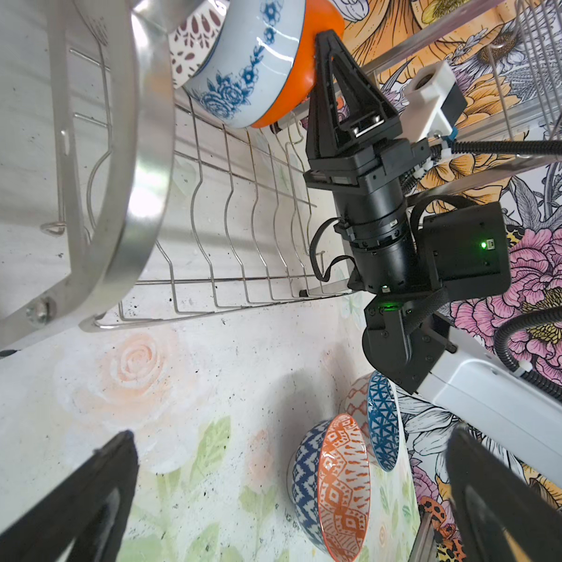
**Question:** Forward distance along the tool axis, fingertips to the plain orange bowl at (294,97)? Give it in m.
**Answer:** 0.198m

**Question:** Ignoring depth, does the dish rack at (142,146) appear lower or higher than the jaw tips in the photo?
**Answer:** higher

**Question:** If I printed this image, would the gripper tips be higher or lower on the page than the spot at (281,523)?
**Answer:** higher

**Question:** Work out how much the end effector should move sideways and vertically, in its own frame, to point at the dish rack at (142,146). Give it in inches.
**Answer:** left: 1.4in, up: 3.1in

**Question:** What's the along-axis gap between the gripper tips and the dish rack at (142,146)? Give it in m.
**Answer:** 0.018m

